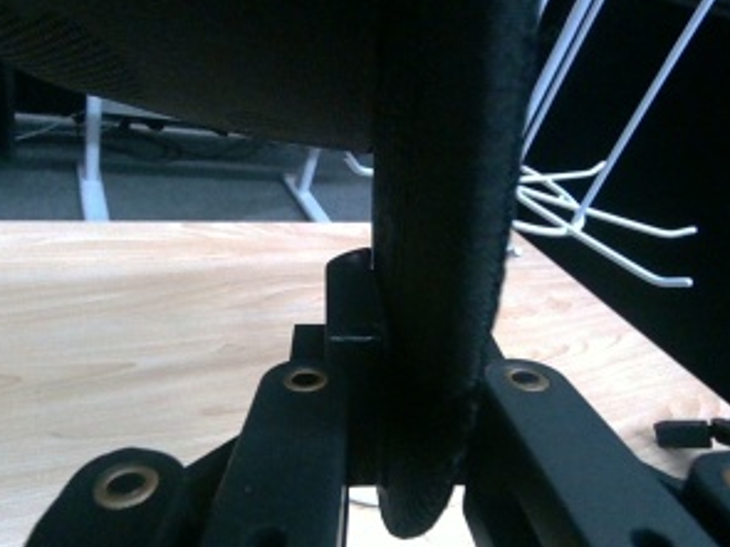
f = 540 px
1. How far is the spot at column 40, row 186 from me, looking through this camera?
Somewhere near 1.57 m.
2. How far is it from the spot at column 634, row 58 over to the spot at column 13, row 189?
Around 1.69 m, point to point.
3. Which one is deeper in the image, the spot at column 55, row 137 or the spot at column 35, row 196?
I think the spot at column 55, row 137.
4. Compute the depth of the spot at column 543, row 300 in camera coordinates.
I'd estimate 0.65 m.
